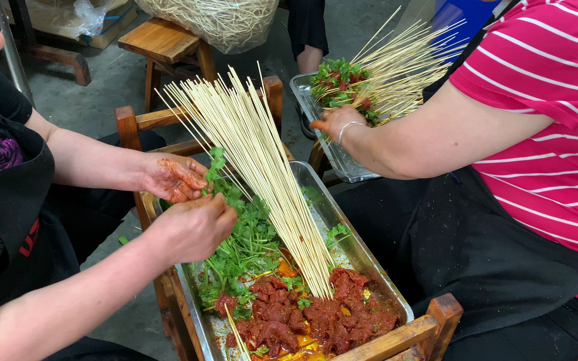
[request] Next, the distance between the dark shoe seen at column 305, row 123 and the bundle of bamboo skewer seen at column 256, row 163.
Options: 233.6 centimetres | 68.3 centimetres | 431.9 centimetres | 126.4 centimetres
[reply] 68.3 centimetres
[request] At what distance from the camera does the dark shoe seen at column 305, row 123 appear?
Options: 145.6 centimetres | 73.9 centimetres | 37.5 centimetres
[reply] 145.6 centimetres
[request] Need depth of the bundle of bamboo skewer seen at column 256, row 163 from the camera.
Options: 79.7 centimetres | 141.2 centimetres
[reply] 79.7 centimetres
